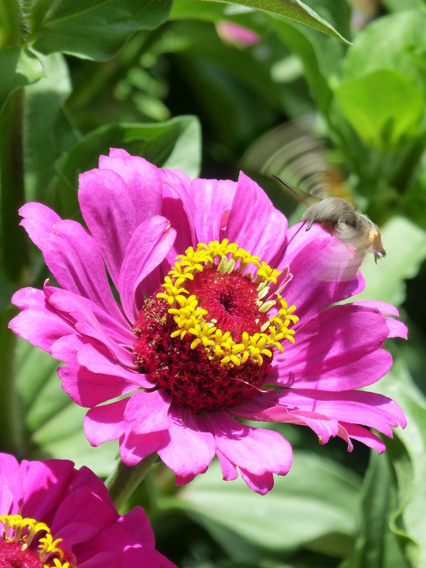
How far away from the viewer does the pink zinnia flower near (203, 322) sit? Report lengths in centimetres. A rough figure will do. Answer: About 23 centimetres
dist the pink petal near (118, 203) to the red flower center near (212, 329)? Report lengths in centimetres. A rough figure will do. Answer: About 3 centimetres
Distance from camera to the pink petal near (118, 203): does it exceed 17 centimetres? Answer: Yes
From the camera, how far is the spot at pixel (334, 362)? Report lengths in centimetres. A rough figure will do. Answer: About 23 centimetres
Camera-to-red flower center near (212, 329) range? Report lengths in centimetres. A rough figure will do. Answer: About 23 centimetres
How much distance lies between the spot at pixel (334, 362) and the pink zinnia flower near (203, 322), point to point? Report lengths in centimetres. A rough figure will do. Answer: About 3 centimetres
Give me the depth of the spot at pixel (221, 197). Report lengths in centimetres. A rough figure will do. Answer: About 24 centimetres
